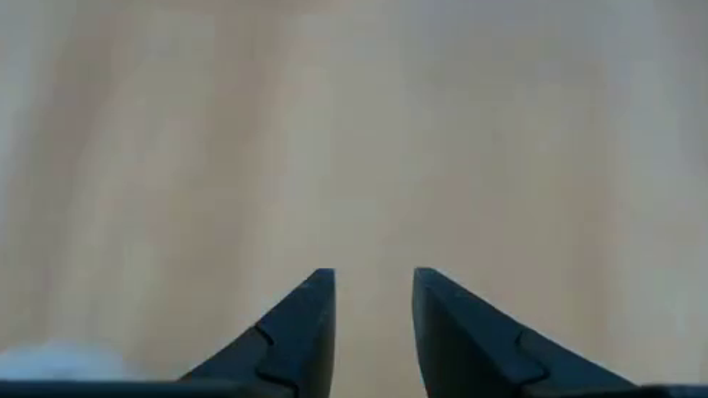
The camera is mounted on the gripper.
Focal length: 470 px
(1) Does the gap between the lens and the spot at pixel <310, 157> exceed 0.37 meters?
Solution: no
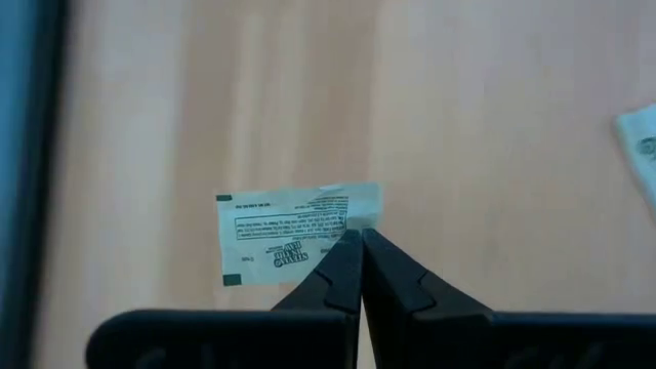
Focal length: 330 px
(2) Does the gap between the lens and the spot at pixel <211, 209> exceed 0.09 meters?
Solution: yes
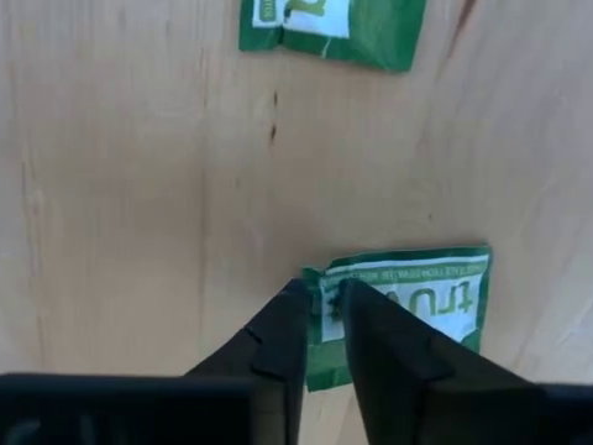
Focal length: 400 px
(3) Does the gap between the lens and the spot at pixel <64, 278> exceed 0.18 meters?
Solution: no
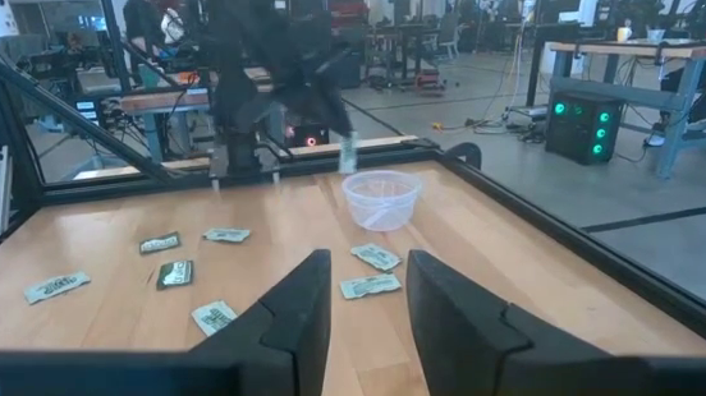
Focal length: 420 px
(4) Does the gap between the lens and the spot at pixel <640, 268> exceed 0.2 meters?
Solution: yes
